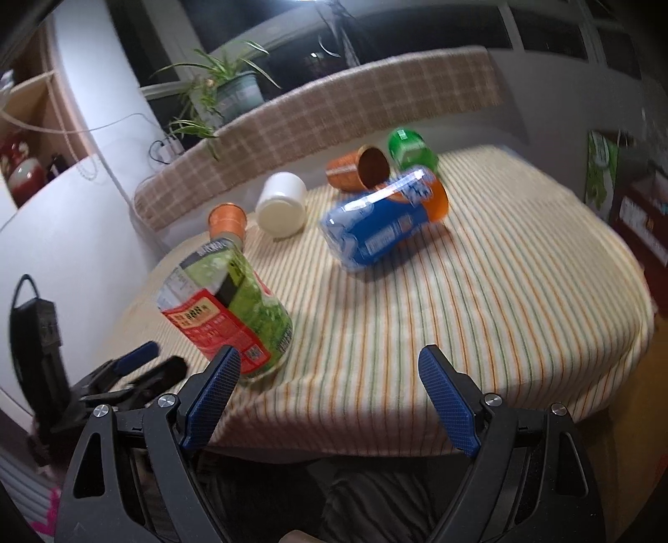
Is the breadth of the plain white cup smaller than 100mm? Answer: yes
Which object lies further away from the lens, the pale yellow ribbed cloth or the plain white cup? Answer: the plain white cup
